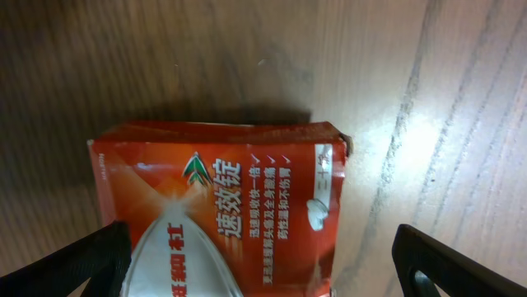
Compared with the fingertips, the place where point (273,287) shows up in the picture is lower.
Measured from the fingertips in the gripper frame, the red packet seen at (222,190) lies 13 millimeters left, 20 millimeters up and 4 millimeters forward.
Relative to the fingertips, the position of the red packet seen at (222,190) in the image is higher.
